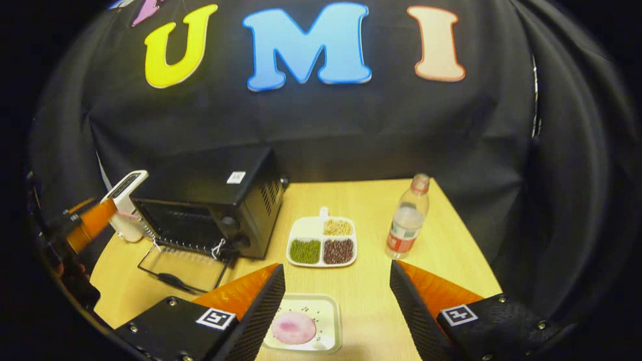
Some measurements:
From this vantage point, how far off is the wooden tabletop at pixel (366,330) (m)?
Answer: 0.261 metres
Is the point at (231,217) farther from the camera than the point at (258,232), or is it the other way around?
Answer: the point at (258,232)
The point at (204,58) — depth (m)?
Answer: 0.404 metres
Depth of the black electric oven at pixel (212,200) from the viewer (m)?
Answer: 0.330 metres
